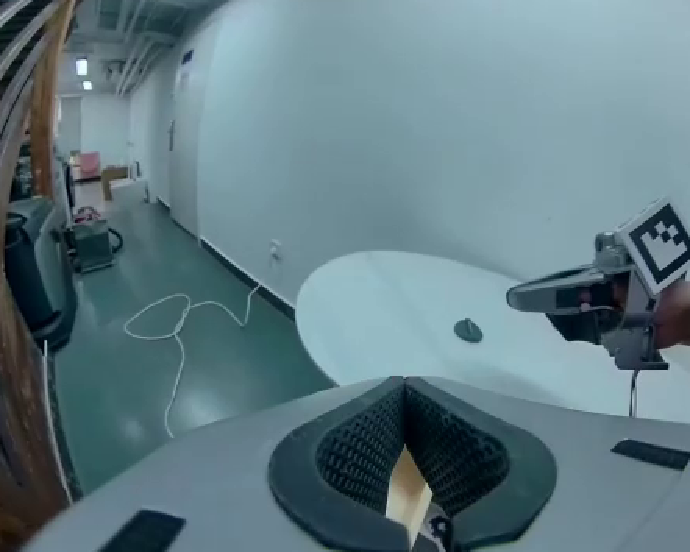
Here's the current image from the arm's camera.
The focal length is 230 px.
Question: I'd like the distance from the camera to the spot at pixel <236, 407>.
Answer: 0.95 meters

Question: Where along the depth axis is the spot at pixel <575, 228>, counting from the camera?
Answer: 0.48 meters

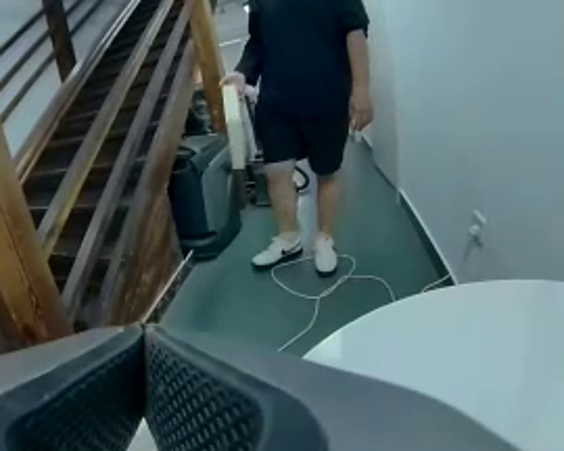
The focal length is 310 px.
Question: I'd like the distance from the camera to the spot at pixel <383, 44>.
Answer: 2.14 meters

Question: Where along the depth axis is the spot at pixel <103, 230>, counting from the camera?
Answer: 0.92 meters

